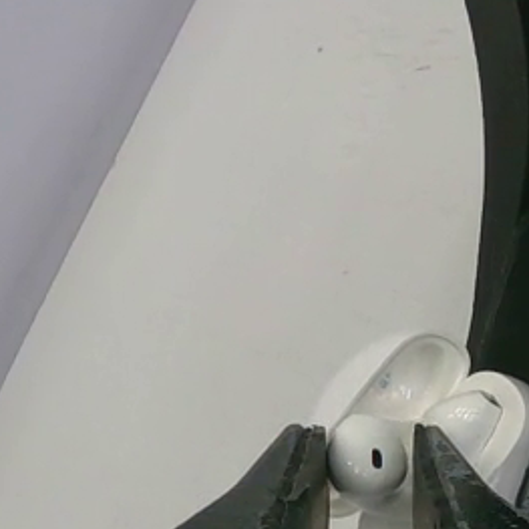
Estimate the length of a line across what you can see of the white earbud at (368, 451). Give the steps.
True size ≈ 1.7 cm
Edges: (368, 415), (368, 507)
Apparent size = 507 - 415 = 92 px
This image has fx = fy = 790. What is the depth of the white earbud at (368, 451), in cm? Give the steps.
Depth = focal length · true size / apparent size = 790 · 1.7 / 92 = 14.6 cm
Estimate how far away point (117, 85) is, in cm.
69.9
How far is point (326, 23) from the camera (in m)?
0.597
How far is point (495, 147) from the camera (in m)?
0.151
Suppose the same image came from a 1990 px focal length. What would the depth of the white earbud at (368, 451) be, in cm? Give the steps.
Depth = focal length · true size / apparent size = 1990 · 1.7 / 92 = 36.8 cm
